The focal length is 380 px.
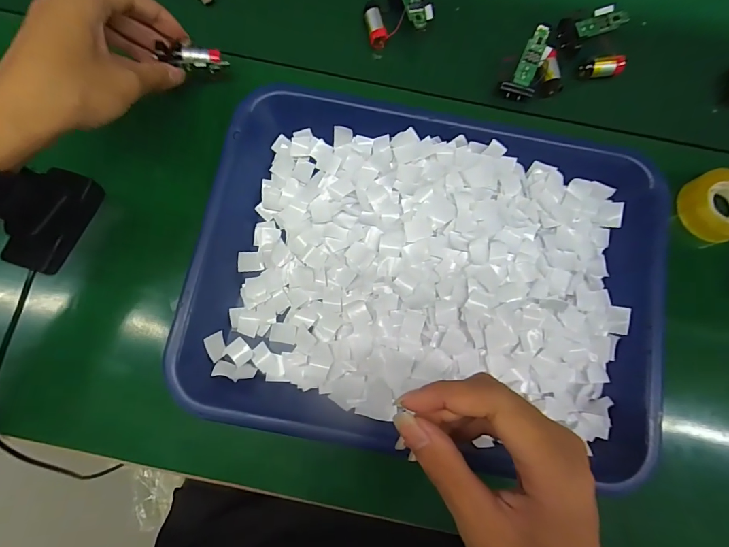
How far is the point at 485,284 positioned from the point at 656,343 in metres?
0.12

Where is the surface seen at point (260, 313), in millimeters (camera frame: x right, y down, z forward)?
(-80, 31, 295)

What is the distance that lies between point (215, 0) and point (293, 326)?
308 mm

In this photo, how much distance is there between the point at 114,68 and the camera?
0.24 metres

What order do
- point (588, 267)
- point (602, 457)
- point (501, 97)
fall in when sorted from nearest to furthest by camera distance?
point (602, 457) < point (588, 267) < point (501, 97)

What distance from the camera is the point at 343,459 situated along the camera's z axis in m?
0.30

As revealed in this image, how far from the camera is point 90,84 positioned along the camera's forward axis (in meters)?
0.23

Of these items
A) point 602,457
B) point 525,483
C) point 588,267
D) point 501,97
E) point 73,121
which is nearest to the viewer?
point 525,483

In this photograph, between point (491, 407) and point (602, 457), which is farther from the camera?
point (602, 457)

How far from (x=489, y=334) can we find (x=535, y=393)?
0.183ft

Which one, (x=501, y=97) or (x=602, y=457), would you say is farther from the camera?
(x=501, y=97)

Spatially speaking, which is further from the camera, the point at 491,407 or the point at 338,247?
the point at 338,247

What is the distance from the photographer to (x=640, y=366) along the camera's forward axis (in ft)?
0.89

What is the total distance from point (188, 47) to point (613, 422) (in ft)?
1.41

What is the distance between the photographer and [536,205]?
0.30 m

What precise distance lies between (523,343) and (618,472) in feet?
0.34

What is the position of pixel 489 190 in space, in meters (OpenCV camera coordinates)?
(0.096, -0.064, 0.294)

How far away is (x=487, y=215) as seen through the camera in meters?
0.29

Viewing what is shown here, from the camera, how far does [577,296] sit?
0.29 metres

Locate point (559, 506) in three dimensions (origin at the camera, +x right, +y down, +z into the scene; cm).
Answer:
(7.9, 9.5, 15.6)

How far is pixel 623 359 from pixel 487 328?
0.10 m

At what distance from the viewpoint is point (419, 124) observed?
0.30m

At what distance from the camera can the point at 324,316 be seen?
294 mm
